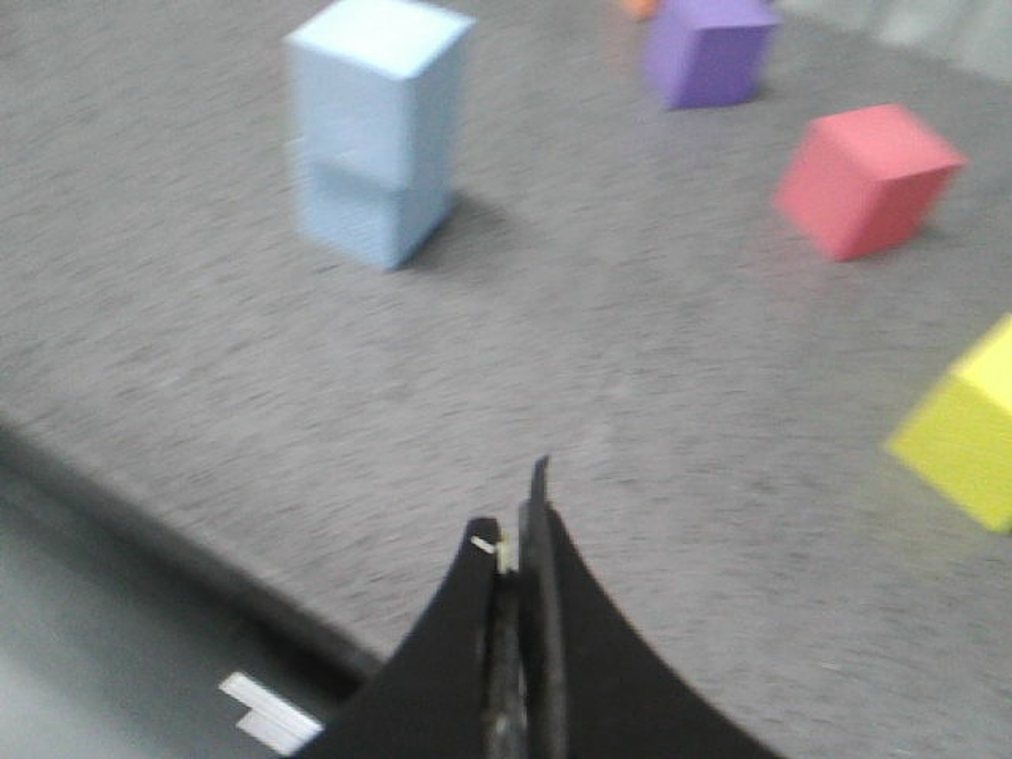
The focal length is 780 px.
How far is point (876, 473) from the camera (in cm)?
37.1
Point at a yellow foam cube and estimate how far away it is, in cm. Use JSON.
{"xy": [954, 441], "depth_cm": 35.3}
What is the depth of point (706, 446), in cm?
37.1
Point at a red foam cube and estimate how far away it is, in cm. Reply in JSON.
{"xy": [870, 173], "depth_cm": 43.2}
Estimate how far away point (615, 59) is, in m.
0.60
